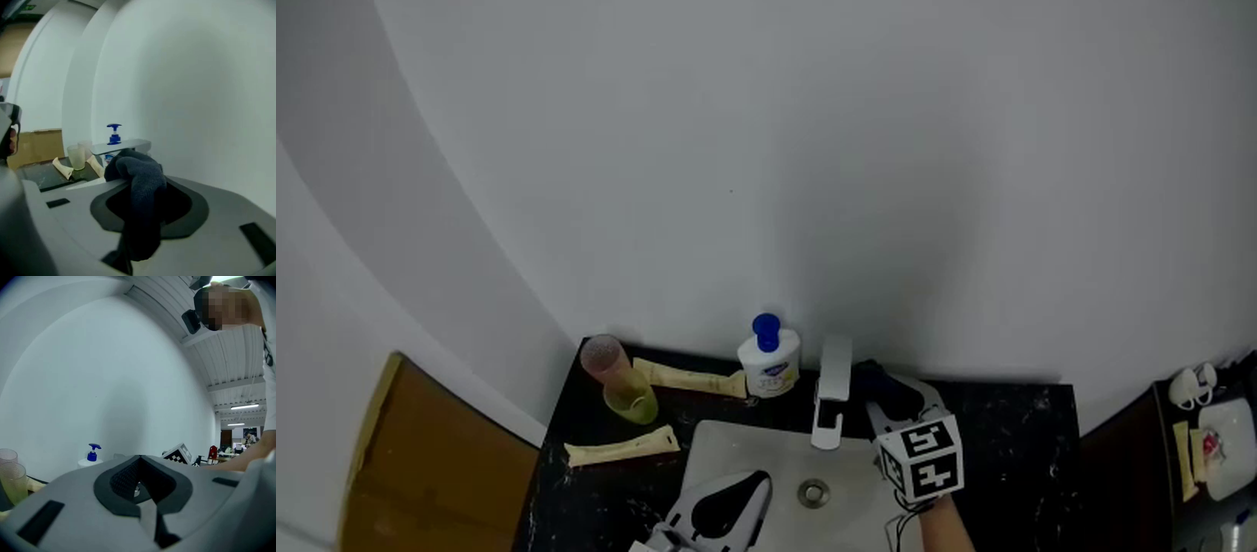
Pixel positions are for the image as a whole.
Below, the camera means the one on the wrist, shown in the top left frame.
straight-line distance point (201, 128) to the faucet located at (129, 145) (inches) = 5.1
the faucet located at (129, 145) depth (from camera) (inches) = 5.0
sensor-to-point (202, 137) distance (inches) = 4.9
